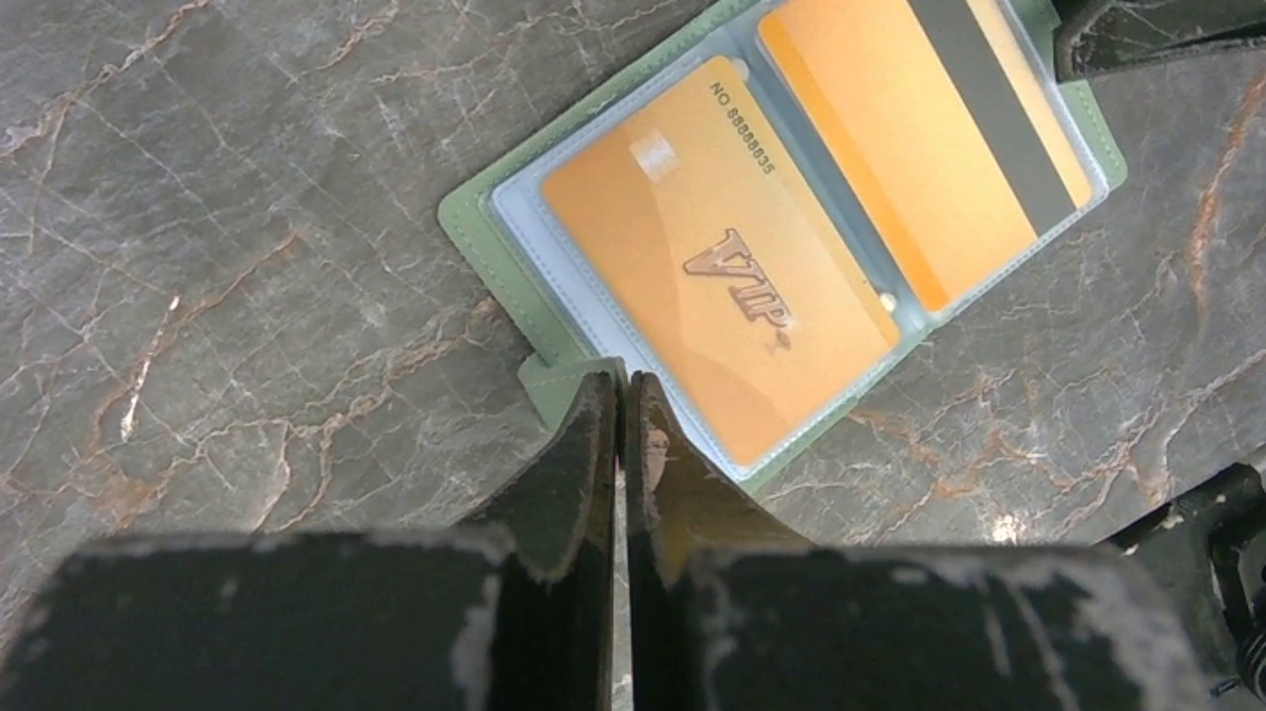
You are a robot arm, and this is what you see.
Tell me the actual length of the orange VIP card near <685, 206>.
[a] 4.0cm
[b] 0.9cm
[c] 1.9cm
[d] 8.5cm
Answer: [d]
how wide the orange VIP card near <685, 206> is?
[a] 5.2cm
[b] 2.4cm
Answer: [a]
How far into the scene is the orange VIP card near <685, 206>, counting from the camera?
[a] 36.1cm
[b] 17.9cm
Answer: [b]
